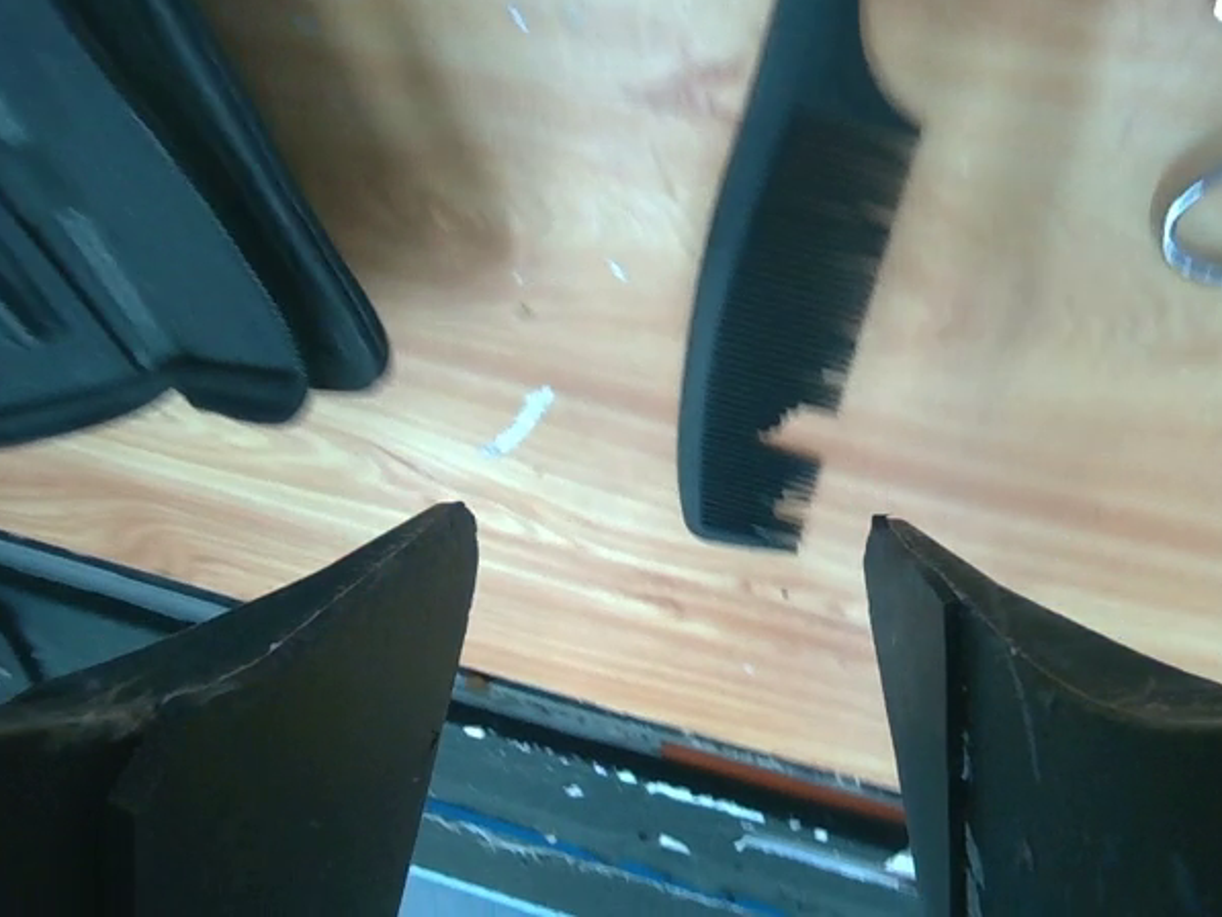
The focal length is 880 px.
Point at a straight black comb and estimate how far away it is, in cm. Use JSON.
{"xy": [815, 175], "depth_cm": 16.9}
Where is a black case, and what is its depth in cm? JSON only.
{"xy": [93, 263], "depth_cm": 22.0}
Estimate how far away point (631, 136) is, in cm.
17.4
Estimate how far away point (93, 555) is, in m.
0.322
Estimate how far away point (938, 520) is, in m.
0.210
